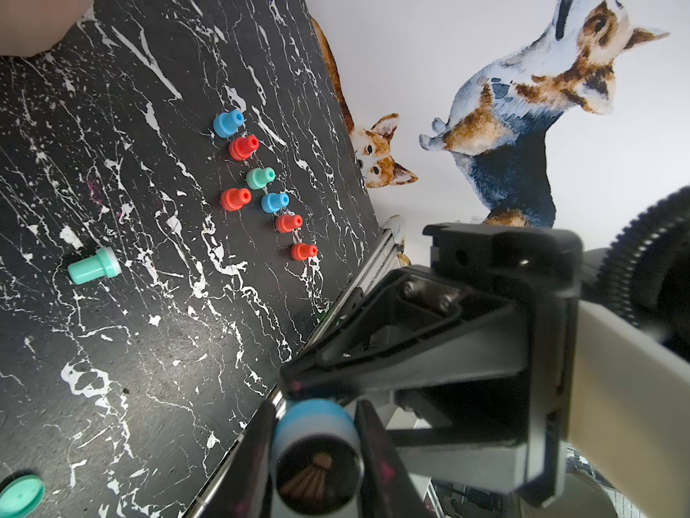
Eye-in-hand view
The distance separating the spot at (124, 365) and the blue stamp located at (318, 468) is roughly 28cm.
In this image, the depth of the spot at (124, 365) is roughly 26cm.
The blue stamp located at (318, 468) has a depth from the camera of 8cm.
The camera depth at the spot at (534, 404) is 11cm.
The z-distance from the camera to the spot at (492, 158) is 57cm.
Looking through the camera, the spot at (593, 171) is about 51cm away.
